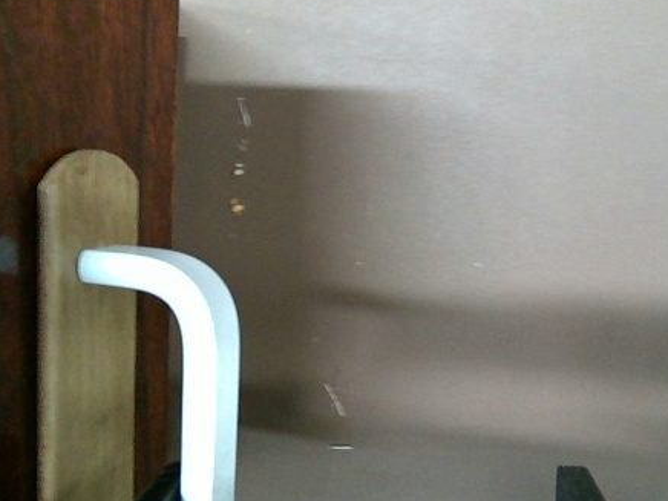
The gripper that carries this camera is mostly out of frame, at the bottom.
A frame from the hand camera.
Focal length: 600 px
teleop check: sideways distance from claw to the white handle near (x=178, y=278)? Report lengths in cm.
Probably 4.2cm left.

